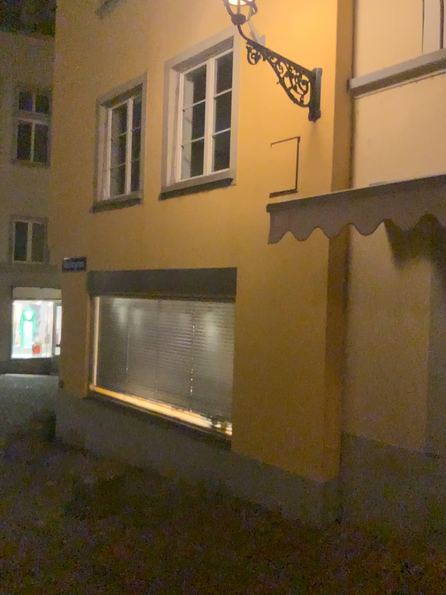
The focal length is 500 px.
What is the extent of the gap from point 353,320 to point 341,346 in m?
0.24

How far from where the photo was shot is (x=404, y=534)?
3.86 meters

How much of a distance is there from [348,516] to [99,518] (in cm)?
217

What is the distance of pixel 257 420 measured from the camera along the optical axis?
4.75 metres

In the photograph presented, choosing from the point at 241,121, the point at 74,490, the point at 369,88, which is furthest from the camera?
the point at 241,121

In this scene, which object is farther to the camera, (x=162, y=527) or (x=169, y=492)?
(x=169, y=492)

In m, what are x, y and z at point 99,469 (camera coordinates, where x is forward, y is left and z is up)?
(4.73, 1.16, -1.69)

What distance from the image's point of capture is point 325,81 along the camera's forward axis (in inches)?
173

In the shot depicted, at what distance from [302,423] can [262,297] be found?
120cm

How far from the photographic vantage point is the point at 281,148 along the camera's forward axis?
464 cm

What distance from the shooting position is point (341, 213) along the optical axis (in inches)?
101

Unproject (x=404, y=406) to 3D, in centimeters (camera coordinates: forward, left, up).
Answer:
(396, -145, -92)

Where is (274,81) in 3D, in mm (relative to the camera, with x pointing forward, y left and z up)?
(4676, -488, 1964)

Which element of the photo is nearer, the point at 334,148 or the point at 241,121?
the point at 334,148

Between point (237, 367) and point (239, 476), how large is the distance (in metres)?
1.07

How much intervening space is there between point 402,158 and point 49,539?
4202mm

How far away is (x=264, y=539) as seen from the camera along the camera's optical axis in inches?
158

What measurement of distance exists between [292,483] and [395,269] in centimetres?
209

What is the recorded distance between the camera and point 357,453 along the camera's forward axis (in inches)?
166

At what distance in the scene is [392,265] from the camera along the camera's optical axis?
4.05m

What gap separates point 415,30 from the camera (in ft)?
13.1

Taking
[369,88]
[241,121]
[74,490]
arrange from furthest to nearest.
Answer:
[241,121] → [74,490] → [369,88]

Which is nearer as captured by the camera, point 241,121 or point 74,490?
point 74,490
